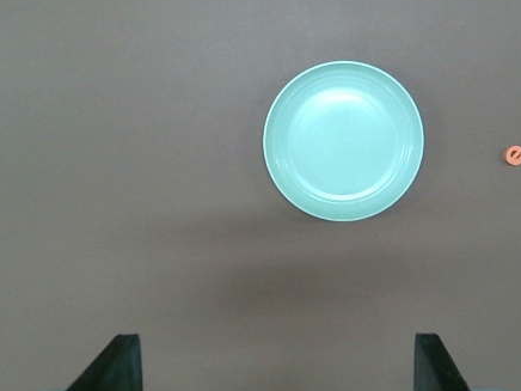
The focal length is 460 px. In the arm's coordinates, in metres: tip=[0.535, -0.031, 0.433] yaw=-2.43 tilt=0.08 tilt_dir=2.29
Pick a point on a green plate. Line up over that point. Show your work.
Green plate: at (343, 139)
Spot straight below the gripper: (300, 162)
Offset right in the picture ≈ 0.055 m
Offset up in the picture ≈ 0.027 m
Picture right, in the arm's axes = (cos(yaw), sin(yaw)) = (cos(-2.43), sin(-2.43)) = (-0.757, -0.653)
Picture up, in the arm's axes = (-sin(yaw), cos(yaw)) = (0.653, -0.757)
Move = offset right · picture right + offset up · picture up = 0.055 · (-0.757, -0.653) + 0.027 · (0.653, -0.757) = (-0.024, -0.056) m
Target = tip + move = (0.535, -0.031) + (-0.024, -0.056) = (0.511, -0.087) m
Distance to move = √((-0.024)² + (-0.056)²) = 0.061 m
Lined up before the move (within 0.02 m)? 0.061 ≥ 0.02, so no
